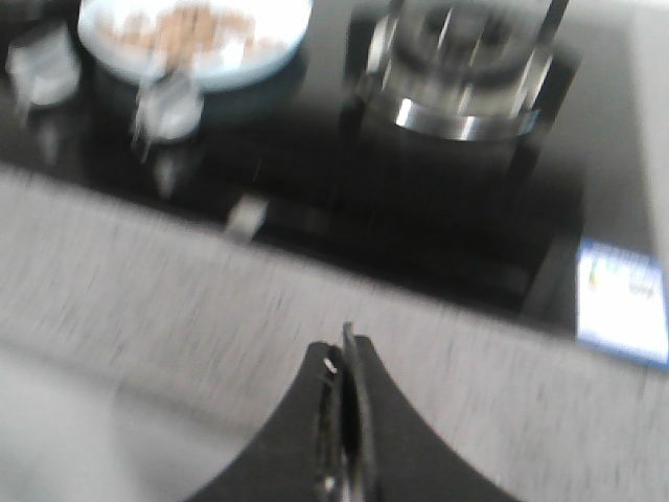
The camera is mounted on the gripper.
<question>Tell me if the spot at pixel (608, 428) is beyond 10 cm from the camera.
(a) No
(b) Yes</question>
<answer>b</answer>
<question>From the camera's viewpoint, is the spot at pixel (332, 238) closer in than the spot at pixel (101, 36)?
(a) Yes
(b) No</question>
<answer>a</answer>
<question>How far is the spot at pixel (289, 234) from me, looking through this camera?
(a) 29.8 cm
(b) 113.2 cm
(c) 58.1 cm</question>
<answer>a</answer>
